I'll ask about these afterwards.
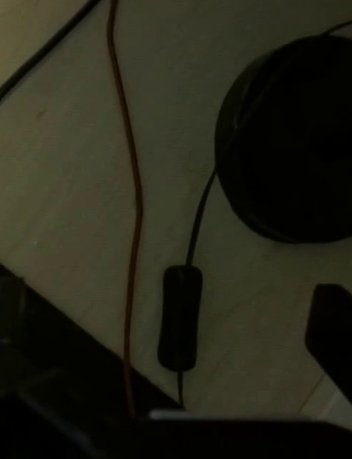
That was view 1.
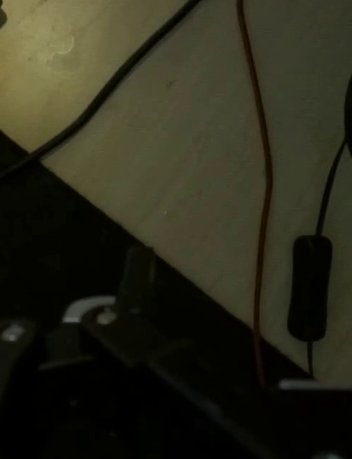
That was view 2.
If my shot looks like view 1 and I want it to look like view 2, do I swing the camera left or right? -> Left.
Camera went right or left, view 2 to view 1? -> Right.
